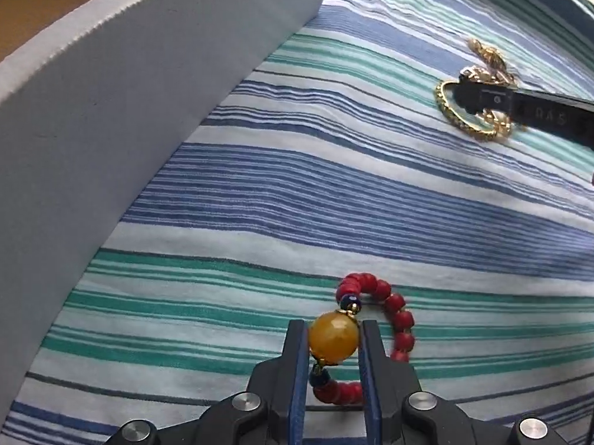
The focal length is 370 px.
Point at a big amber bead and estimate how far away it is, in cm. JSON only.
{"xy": [332, 335], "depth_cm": 12.0}
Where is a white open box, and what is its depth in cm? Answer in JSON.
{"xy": [98, 97], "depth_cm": 9.9}
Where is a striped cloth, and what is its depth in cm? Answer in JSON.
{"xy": [334, 203], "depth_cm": 19.6}
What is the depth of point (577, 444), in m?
0.18
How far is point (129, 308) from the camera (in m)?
0.14
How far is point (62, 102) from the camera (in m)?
0.08
